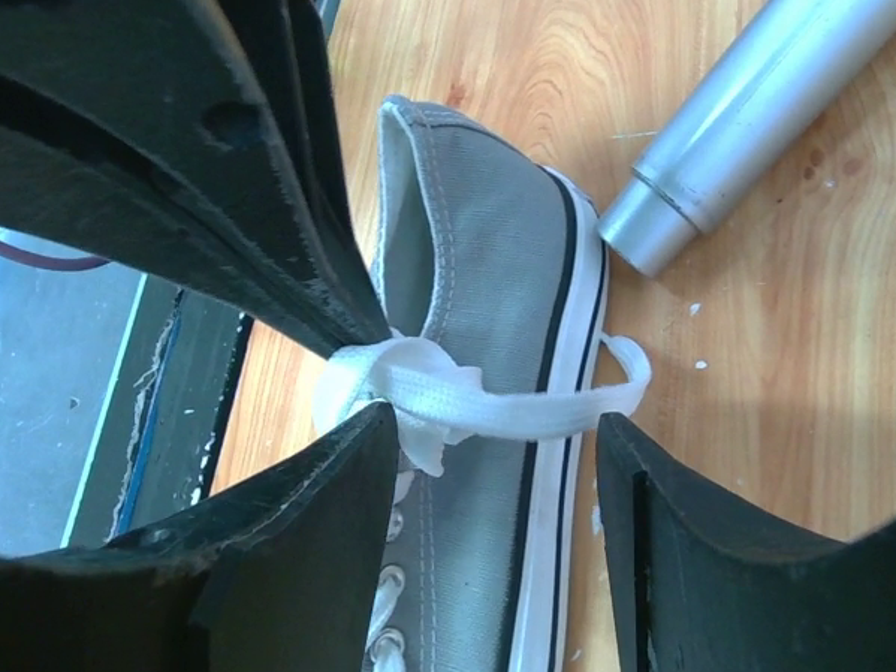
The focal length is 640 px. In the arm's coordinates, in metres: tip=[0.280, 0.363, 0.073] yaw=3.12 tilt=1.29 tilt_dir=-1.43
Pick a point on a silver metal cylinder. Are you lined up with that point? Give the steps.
Silver metal cylinder: pixel (818, 29)
Going straight down, the gripper lands at: (494, 421)
Offset right in the image ≈ 0.083 m
Offset up in the image ≈ 0.101 m
Image right, in the arm's axes = (cos(yaw), sin(yaw)) = (cos(3.12), sin(3.12)) = (-1.000, 0.022)
Image up, in the arm's axes = (-sin(yaw), cos(yaw)) = (-0.022, -1.000)
Move = offset right * image right + offset up * image up = 0.083 * (-1.000, 0.022) + 0.101 * (-0.022, -1.000) = (-0.085, -0.099) m
New position = tip + move = (0.280, 0.363) + (-0.085, -0.099) = (0.195, 0.264) m
Distance to move = sqrt((-0.085)^2 + (-0.099)^2) = 0.130 m
Lined up (within 0.02 m)? 0.130 >= 0.02, so no
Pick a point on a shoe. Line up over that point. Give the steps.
Shoe: pixel (488, 265)
Going straight down, the gripper lands at: (494, 421)
Offset right in the image ≈ -0.014 m
Offset up in the image ≈ 0.053 m
Image right, in the arm's axes = (cos(yaw), sin(yaw)) = (cos(3.12), sin(3.12)) = (-1.000, 0.022)
Image up, in the arm's axes = (-sin(yaw), cos(yaw)) = (-0.022, -1.000)
Move = offset right * image right + offset up * image up = -0.014 * (-1.000, 0.022) + 0.053 * (-0.022, -1.000) = (0.013, -0.053) m
New position = tip + move = (0.280, 0.363) + (0.013, -0.053) = (0.293, 0.310) m
Distance to move = sqrt(0.013^2 + (-0.053)^2) = 0.055 m
Lined up to begin with (within 0.02 m)? 0.055 >= 0.02, so no
